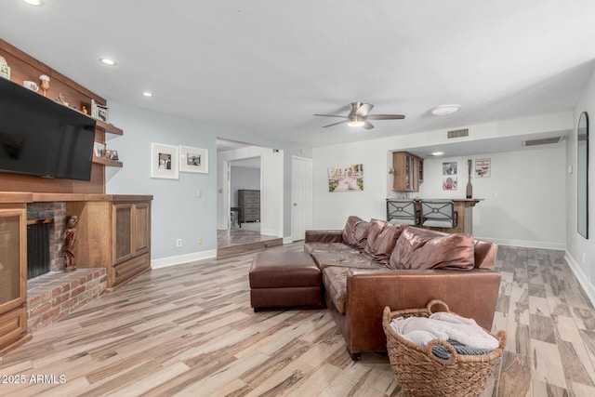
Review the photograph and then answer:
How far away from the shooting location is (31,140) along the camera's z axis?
2404mm

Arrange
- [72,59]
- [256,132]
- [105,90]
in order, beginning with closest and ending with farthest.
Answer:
[72,59] < [105,90] < [256,132]

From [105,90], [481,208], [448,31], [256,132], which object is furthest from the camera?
[481,208]

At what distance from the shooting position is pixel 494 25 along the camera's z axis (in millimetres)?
2090

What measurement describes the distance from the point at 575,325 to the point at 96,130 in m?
5.44

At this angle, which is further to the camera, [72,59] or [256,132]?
[256,132]

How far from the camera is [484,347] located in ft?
4.55

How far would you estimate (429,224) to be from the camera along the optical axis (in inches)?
192

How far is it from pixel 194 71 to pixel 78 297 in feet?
8.30

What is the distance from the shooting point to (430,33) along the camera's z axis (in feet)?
7.22

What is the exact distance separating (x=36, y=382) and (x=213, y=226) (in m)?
3.46

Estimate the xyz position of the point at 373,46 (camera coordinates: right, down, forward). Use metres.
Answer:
(0.65, -1.30, 2.40)

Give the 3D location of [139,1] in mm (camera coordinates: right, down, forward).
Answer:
(-1040, -1300, 1851)

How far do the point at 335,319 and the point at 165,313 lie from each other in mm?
1576

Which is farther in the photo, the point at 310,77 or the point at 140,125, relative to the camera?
the point at 140,125

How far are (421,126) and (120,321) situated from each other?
17.1ft

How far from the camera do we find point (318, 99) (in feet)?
12.0

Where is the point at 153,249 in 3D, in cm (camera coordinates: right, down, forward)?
(-217, 77, 424)

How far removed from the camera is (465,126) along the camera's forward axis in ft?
16.5

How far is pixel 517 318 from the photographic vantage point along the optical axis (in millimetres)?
2539

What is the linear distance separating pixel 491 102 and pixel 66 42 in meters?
4.75

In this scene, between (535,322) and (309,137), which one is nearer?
(535,322)

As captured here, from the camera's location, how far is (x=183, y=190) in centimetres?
464
